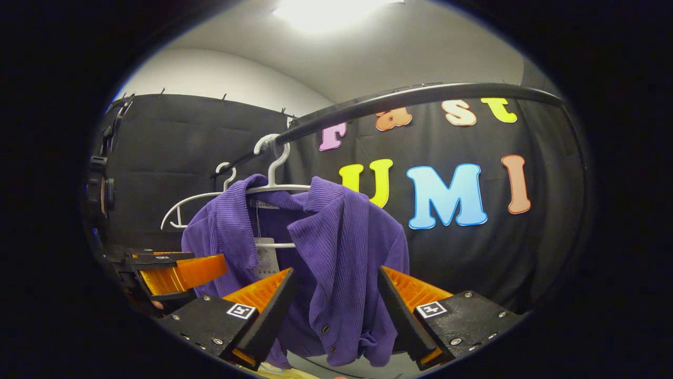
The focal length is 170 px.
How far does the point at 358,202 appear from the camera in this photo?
231mm

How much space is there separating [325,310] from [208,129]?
133.1cm

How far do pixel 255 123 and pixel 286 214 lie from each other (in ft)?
4.080

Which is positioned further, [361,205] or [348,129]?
[348,129]

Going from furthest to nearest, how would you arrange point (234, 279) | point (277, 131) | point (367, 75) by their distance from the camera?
point (367, 75) > point (277, 131) > point (234, 279)

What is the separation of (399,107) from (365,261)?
0.210 meters

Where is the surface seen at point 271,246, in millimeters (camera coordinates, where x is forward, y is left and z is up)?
(230, 100, -90)

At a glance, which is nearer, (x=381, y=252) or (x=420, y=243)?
(x=381, y=252)

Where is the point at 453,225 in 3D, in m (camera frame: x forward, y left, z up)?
(0.584, -0.493, -0.155)

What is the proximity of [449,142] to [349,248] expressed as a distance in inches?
31.61

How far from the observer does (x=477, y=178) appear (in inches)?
21.78

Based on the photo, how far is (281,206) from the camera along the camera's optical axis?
0.243 m

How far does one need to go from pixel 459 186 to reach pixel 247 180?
766 millimetres

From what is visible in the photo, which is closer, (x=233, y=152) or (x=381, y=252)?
(x=381, y=252)

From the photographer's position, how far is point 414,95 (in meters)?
0.112

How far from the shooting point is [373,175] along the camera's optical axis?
881 millimetres

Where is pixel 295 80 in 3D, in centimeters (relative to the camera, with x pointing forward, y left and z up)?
(221.7, 73.3, 221.1)

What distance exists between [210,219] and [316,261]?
19.2cm

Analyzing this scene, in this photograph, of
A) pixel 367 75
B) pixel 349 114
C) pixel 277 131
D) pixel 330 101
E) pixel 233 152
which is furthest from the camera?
pixel 330 101

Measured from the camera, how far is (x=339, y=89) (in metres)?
2.485

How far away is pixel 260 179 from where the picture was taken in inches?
9.31

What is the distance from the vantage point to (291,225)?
175 millimetres

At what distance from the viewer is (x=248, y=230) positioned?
0.198 metres
